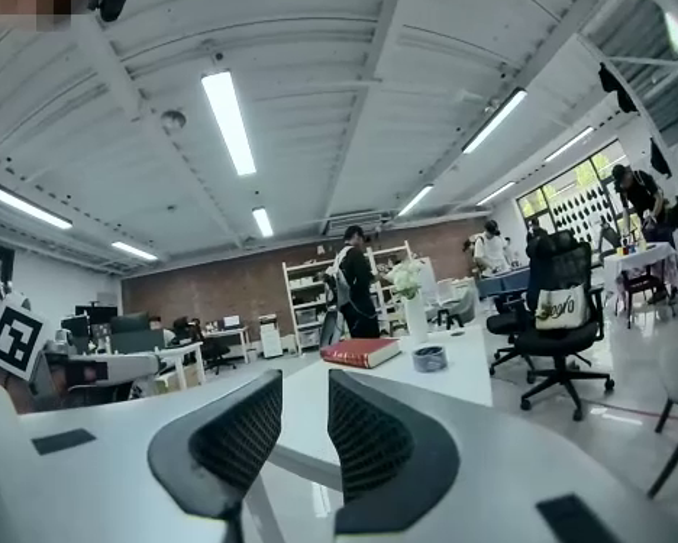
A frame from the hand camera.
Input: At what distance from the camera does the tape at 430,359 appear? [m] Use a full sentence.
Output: In camera coordinates, the tape at 430,359 has a depth of 0.55 m.
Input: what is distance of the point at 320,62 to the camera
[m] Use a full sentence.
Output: The point at 320,62 has a depth from the camera of 1.45 m.
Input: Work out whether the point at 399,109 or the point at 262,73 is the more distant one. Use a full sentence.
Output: In this photo, of the point at 399,109 and the point at 262,73, the more distant one is the point at 399,109.
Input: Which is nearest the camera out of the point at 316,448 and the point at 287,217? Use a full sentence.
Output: Measured from the camera, the closer of the point at 316,448 and the point at 287,217 is the point at 316,448.
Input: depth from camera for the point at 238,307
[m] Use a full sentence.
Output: The camera's distance to the point at 238,307 comes out to 4.58 m.
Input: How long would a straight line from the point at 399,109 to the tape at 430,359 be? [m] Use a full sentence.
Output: As the crow flies, the point at 399,109 to the tape at 430,359 is 2.73 m.
